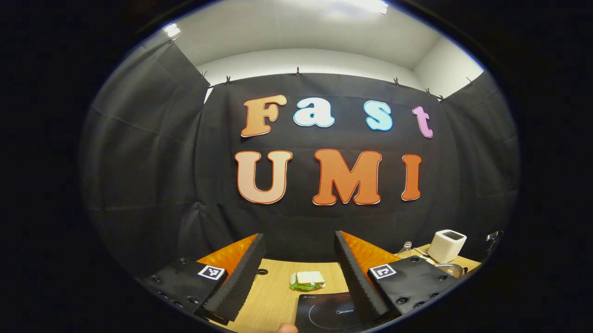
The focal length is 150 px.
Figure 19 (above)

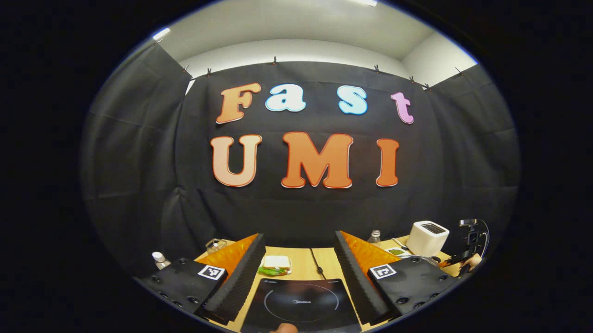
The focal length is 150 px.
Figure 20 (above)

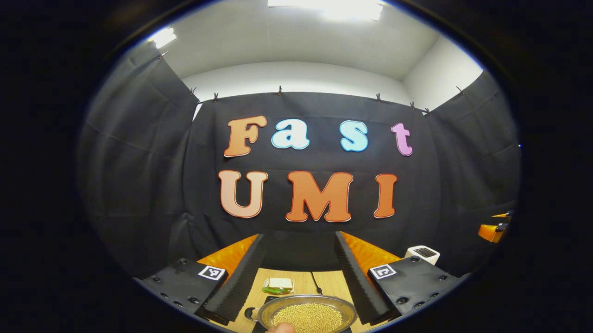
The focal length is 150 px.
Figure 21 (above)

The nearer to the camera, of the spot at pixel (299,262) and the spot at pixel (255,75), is the spot at pixel (299,262).
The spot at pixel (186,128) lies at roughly 32.0 inches from the camera.
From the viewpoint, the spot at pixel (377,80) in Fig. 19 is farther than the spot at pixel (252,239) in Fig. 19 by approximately 26.6 inches.
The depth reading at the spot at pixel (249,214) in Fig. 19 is 28.8 inches.
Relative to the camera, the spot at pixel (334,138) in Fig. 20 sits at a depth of 28.7 inches.
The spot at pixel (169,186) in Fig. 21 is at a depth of 24.3 inches.
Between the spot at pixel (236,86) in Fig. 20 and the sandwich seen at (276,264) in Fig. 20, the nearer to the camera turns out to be the sandwich seen at (276,264) in Fig. 20.
